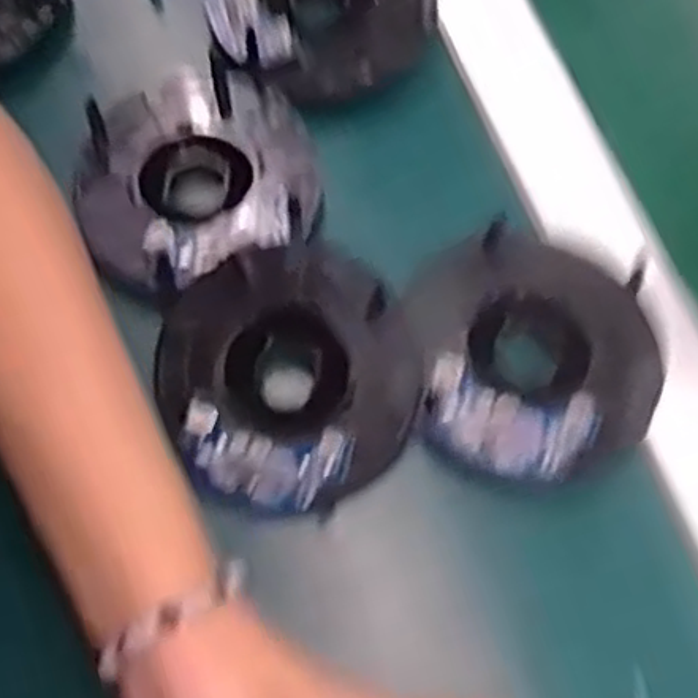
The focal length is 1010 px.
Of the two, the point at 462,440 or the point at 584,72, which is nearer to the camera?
the point at 462,440

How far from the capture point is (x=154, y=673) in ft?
0.848

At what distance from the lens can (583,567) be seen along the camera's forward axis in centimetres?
38.1

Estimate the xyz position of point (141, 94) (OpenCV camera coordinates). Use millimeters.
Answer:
(-93, -114, 451)

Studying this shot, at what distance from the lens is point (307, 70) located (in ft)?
1.485

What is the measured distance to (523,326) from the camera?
41.2 cm

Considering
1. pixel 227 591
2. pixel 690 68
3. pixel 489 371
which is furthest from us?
pixel 690 68

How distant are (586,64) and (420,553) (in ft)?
1.038

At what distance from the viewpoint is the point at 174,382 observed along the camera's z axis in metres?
0.395

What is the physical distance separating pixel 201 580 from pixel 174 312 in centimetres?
16.5

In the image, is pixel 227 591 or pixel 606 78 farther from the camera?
pixel 606 78

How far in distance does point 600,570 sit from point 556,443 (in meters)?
0.049

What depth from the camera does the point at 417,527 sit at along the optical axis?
1.290 feet

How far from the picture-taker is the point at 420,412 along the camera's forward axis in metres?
0.397

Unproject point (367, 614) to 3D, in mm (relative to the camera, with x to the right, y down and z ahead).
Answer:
(7, 101, 382)

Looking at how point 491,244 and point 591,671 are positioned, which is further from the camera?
point 491,244

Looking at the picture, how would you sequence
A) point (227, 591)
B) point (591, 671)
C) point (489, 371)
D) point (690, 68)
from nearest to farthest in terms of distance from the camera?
point (227, 591) → point (591, 671) → point (489, 371) → point (690, 68)

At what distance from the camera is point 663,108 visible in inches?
22.65

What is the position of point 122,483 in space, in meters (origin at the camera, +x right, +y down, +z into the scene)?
(-0.062, 0.037, 0.273)

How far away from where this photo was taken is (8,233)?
0.295 m

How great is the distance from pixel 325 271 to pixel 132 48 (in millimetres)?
158

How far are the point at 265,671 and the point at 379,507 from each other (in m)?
0.143

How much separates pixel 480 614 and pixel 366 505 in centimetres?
6.0
